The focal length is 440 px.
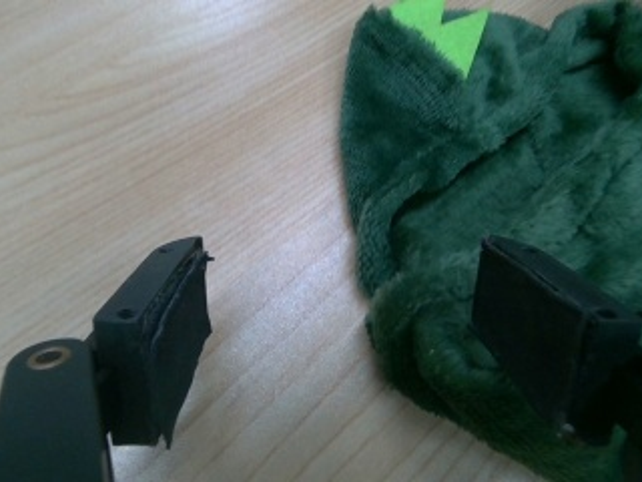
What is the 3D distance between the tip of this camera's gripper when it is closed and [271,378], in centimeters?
3.5

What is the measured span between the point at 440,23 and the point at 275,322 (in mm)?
112

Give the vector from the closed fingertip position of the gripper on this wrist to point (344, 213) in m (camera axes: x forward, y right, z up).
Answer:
(0.026, 0.004, 0.016)

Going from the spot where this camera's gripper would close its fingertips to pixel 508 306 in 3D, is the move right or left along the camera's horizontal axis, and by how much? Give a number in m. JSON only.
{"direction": "right", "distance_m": 0.032}

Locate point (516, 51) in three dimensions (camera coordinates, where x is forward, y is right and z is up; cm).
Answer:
(14.7, 6.4, 6.2)

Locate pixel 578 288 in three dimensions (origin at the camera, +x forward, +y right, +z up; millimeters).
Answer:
(73, 42, -8)

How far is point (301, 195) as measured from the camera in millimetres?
141

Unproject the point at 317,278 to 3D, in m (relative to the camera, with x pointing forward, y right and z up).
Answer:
(0.131, -0.001, -0.011)

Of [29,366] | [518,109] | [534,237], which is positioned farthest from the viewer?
[518,109]

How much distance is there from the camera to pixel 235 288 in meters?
0.127

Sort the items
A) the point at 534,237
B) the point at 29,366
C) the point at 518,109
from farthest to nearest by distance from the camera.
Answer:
the point at 518,109
the point at 534,237
the point at 29,366

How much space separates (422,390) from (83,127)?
133 millimetres

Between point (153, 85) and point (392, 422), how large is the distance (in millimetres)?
134

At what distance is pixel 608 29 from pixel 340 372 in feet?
0.506

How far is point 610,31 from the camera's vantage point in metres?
0.160

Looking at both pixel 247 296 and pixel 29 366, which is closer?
pixel 29 366

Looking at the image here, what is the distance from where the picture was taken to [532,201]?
12.3 cm

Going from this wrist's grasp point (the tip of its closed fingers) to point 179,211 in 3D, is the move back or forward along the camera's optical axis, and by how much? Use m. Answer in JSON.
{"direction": "forward", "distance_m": 0.020}

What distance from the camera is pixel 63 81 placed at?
0.483 ft

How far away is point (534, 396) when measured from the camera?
0.077 meters

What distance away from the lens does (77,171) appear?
0.135 meters

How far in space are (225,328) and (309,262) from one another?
32 mm

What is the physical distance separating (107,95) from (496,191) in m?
0.132

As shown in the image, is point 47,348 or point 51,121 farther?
point 51,121

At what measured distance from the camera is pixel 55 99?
0.144m

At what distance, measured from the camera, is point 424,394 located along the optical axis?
114 mm

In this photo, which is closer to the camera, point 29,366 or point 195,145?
point 29,366
